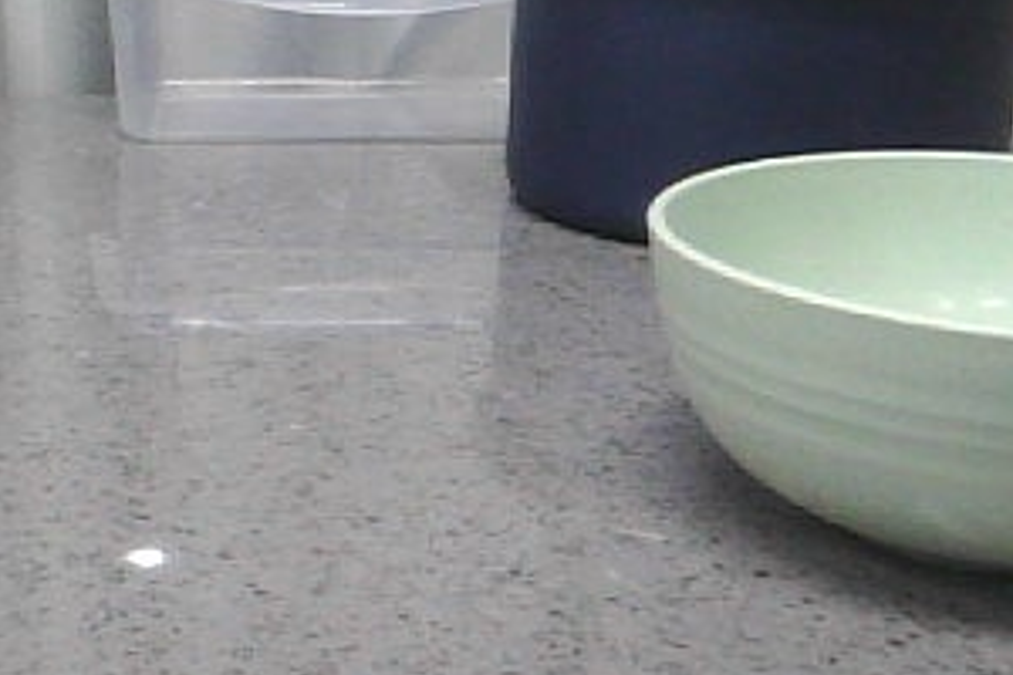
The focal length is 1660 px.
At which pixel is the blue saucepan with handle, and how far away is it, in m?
(727, 11), 0.473 m
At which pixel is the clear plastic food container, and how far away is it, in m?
(339, 28), 0.816 m
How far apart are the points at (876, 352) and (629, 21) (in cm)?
25.5
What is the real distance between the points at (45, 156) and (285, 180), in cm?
18.0
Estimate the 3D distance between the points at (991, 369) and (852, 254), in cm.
12.3
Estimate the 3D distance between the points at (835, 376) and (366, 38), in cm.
57.7
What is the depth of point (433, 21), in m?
0.766
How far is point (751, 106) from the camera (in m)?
0.480
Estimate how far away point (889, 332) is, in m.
0.263
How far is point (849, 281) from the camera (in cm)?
37.4
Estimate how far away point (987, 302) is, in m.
0.370
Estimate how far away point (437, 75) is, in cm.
77.2
